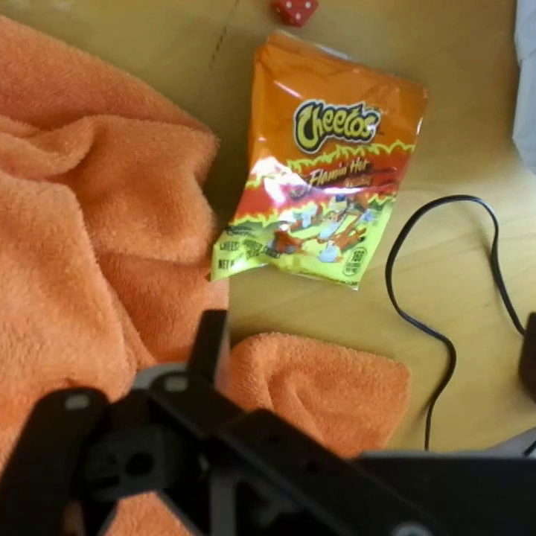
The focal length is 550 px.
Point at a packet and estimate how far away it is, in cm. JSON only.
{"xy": [334, 170], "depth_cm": 25.6}
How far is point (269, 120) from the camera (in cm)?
23.6
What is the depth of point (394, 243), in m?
0.355
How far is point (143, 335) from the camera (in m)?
0.289
